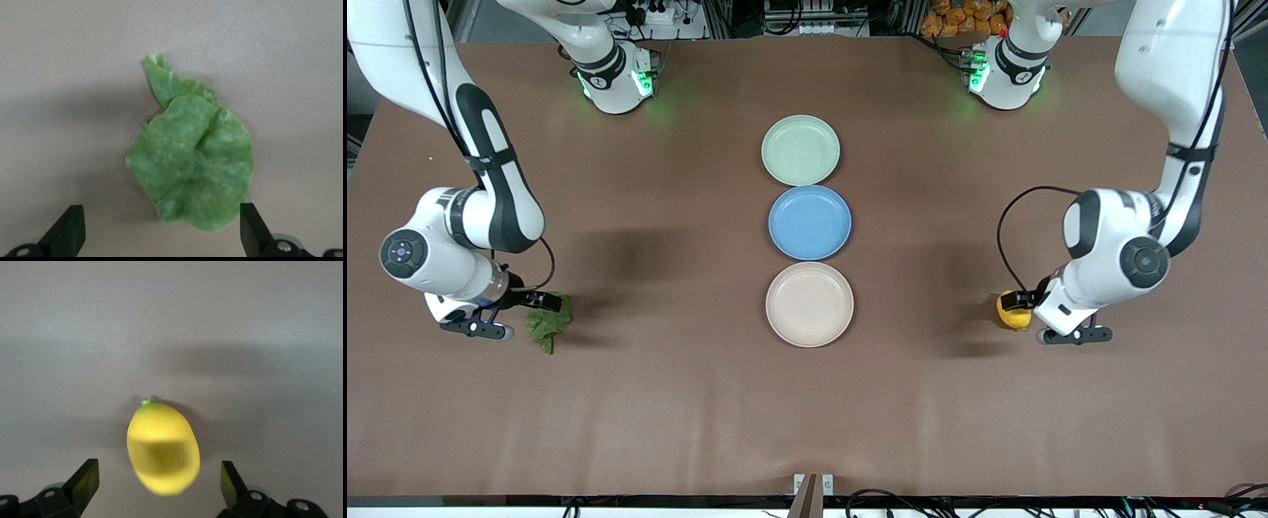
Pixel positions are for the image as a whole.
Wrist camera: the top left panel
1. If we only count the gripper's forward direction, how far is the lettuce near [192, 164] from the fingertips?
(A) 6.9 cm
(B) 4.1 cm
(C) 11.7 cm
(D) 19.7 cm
(B)
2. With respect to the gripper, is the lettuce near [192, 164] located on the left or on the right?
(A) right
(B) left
(A)
